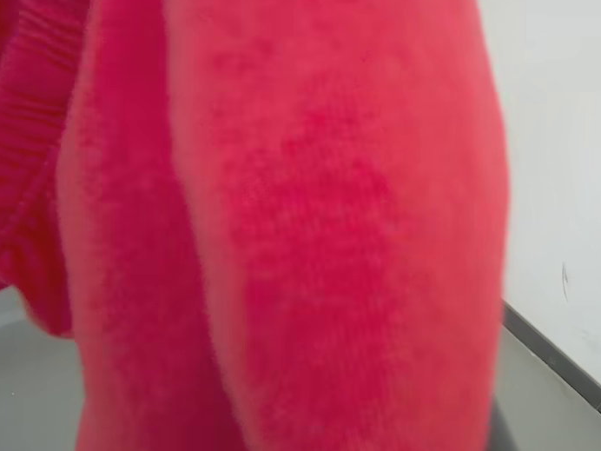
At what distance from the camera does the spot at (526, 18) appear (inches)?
26.9 in
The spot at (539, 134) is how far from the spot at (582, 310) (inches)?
12.1 in
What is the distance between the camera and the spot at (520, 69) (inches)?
27.8 in
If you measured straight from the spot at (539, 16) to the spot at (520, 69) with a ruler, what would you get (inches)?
3.2 in
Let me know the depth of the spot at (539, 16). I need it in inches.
26.0 in
